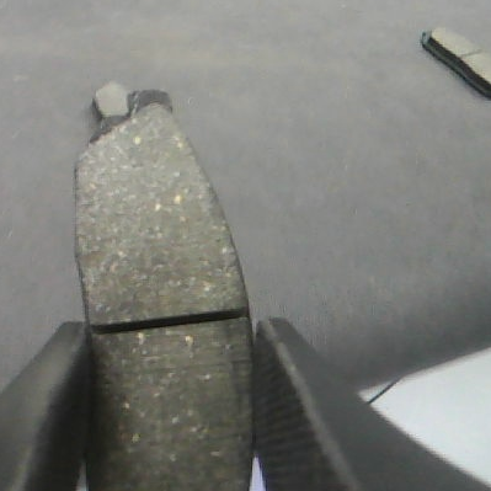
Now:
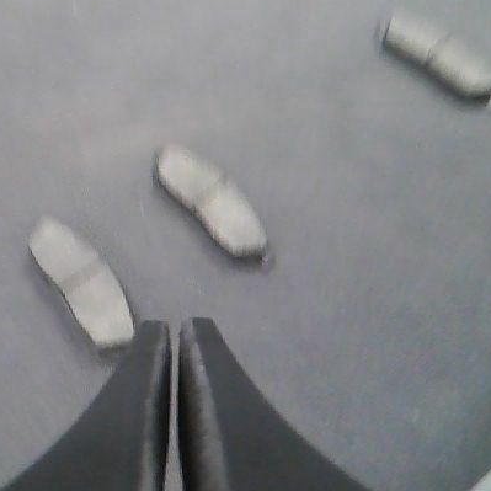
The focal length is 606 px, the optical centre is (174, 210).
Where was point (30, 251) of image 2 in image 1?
[93, 100]
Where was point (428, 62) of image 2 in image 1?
[458, 63]
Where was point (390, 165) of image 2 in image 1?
[407, 121]
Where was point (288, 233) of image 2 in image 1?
[304, 142]
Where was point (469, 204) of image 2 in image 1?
[467, 161]
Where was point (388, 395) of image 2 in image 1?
[353, 260]
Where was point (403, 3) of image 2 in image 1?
[454, 24]
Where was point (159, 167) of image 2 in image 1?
[211, 79]
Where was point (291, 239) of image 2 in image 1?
[305, 146]
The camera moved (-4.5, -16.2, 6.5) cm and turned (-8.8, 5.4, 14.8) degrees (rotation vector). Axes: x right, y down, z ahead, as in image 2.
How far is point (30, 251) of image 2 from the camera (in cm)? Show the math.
In image 1: (93, 100)
Lens distortion: small
Without the rotation = (93, 100) rotated by (8.8, -5.4, -14.8) degrees = (-9, 32)
Shift in y = 32 - 251 = -219 px
Pixels from centre = 32 - 210 = -178 px
Depth = (focal length * move down - pixels from centre * move ahead) / shift = (606 * (-16.2) - (-178) * 6.5) / (-219) = (-9817.2 - (-1157)) / (-219) = -8660.2 / (-219) = 39.5 cm
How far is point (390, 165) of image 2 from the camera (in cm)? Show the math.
In image 1: (407, 121)
Lens distortion: small
Without the rotation = (407, 121) rotated by (8.8, -5.4, -14.8) degrees = (310, -23)
Shift in y = -23 - 165 = -188 px
Pixels from centre = -23 - 210 = -233 px
Depth = (focal length * move down - pixels from centre * move ahead) / shift = (606 * (-16.2) - (-233) * 6.5) / (-188) = (-9817.2 - (-1514.5)) / (-188) = -8302.7 / (-188) = 44.2 cm
